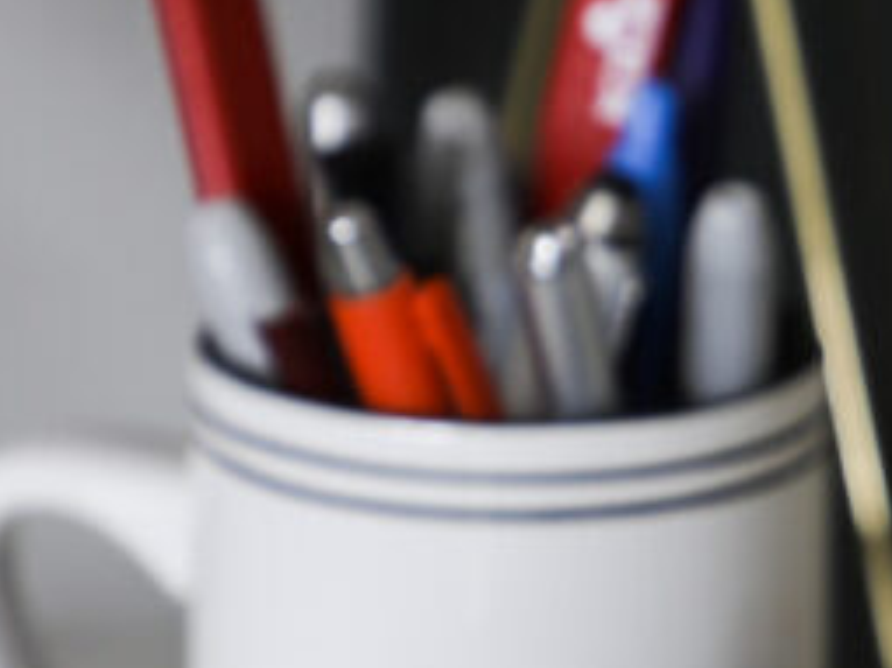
Input: Tell me how far it is between the red pen at (215, 26) and the surface at (778, 403). Use inches. Leave out the unit.
Output: 3.5
Input: please estimate depth for the red pen at (215, 26)
Use inches. Leave out the unit.
Output: 35.5
Input: How far into the scene is the blue pen at (655, 236), counting from the camera? Use inches. Leave out the unit.
Output: 35.7
Input: Tell me the distance between the camera and the surface at (851, 64). Use inches. Leave out the unit.
Output: 42.4
Input: depth of the surface at (208, 547)
Use inches. Leave out the unit.
Output: 35.2
Input: the depth at the surface at (778, 403)? Use inches. Leave out the unit.
Output: 34.9
